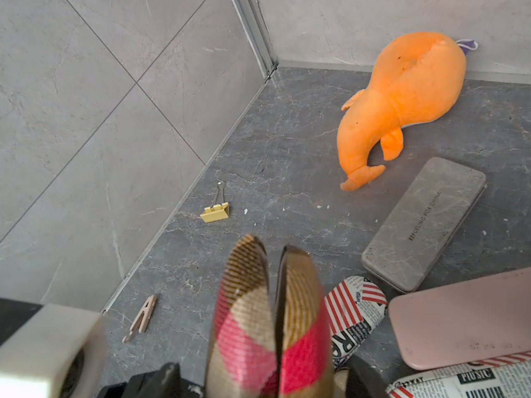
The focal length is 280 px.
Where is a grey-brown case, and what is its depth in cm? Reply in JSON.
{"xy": [401, 254], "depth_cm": 32.3}
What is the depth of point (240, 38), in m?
0.618
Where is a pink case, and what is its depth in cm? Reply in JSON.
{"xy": [489, 316], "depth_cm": 26.6}
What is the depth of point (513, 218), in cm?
32.2
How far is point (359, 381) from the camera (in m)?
0.085
